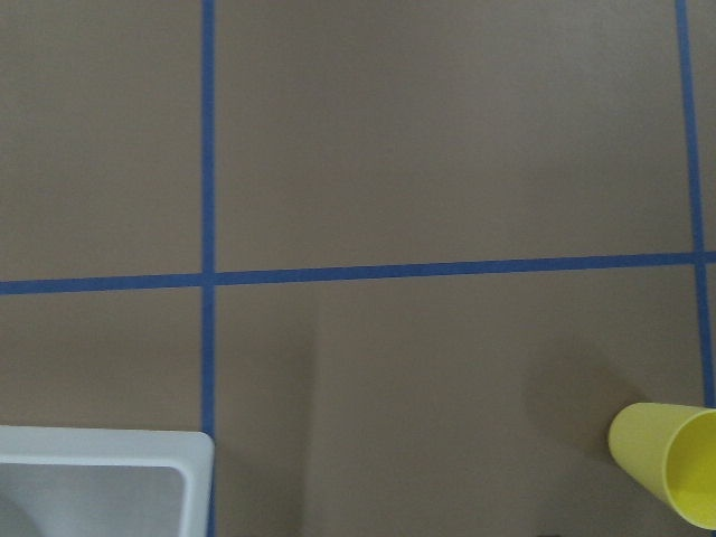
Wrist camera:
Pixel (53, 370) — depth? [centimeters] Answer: 39.9cm
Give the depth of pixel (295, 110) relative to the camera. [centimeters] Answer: 42.7cm
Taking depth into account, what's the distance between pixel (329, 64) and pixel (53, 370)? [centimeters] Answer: 32.7cm
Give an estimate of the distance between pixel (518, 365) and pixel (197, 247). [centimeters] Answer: 27.5cm
